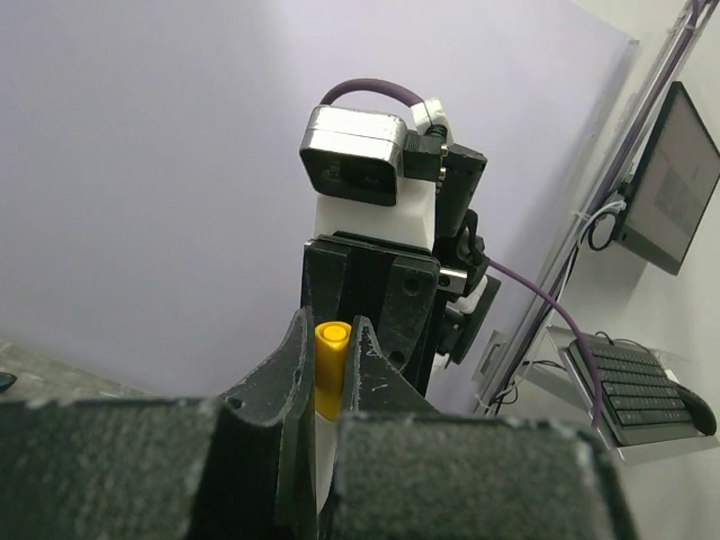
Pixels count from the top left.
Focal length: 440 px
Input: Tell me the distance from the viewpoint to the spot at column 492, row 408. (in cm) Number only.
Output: 76.4
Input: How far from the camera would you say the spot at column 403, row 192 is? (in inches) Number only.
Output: 7.9
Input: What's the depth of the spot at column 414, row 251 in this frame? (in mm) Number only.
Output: 203
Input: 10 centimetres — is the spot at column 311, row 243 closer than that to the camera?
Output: No
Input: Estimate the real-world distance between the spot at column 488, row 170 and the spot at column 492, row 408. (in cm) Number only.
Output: 41.0
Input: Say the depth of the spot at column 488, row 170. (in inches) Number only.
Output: 29.0
